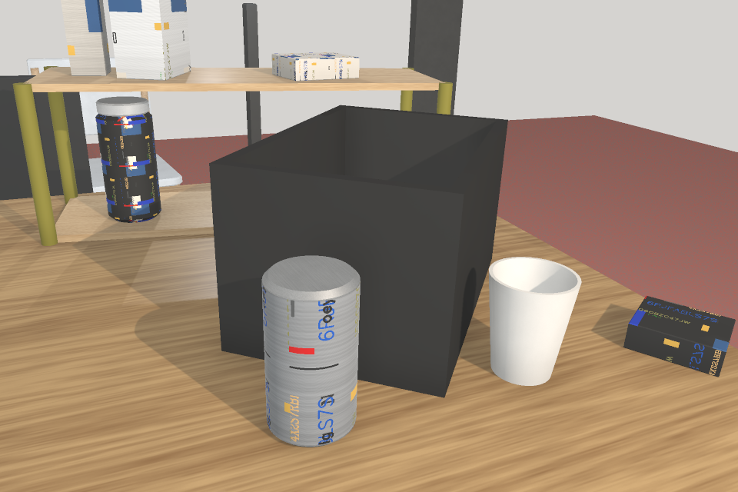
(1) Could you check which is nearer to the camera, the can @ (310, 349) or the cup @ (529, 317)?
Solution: can
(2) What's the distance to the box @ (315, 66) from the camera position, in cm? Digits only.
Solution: 78.9
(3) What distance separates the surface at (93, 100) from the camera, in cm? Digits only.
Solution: 242.9
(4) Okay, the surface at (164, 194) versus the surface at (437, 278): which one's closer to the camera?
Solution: surface at (437, 278)
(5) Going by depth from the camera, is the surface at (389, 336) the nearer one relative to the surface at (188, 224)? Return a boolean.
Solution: true
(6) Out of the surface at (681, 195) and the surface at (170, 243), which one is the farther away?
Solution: surface at (681, 195)
